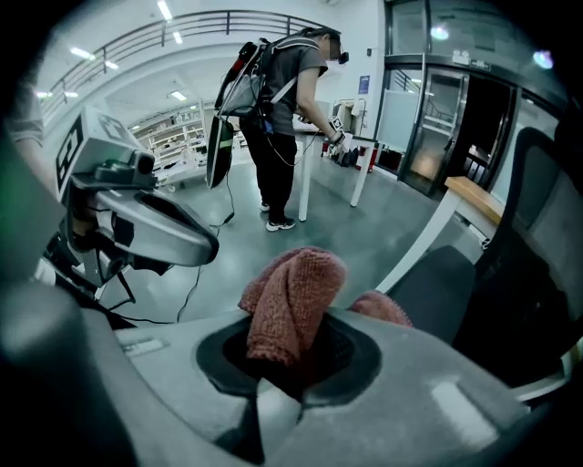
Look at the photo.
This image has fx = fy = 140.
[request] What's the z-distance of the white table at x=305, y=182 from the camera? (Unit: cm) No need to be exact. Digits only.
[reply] 102
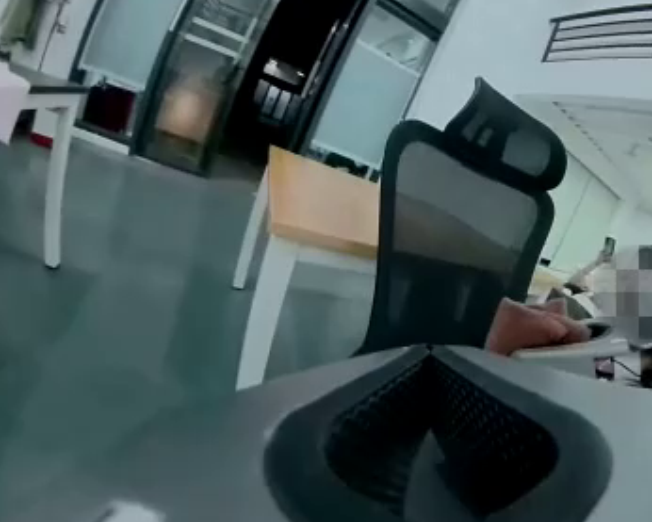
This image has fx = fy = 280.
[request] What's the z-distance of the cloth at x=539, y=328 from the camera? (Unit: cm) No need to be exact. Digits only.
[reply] 19
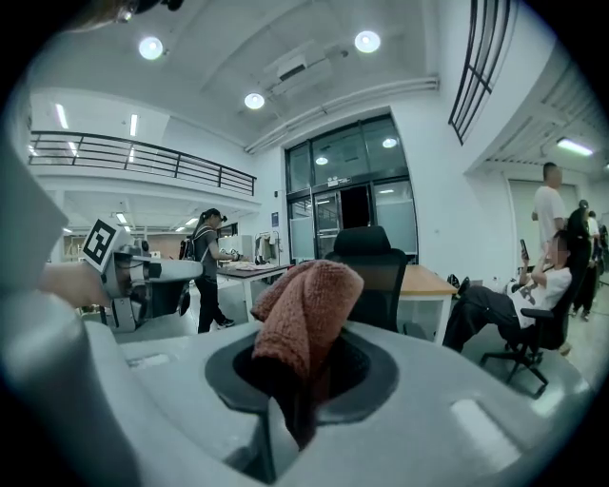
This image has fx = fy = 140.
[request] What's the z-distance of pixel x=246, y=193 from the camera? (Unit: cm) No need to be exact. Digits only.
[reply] 444
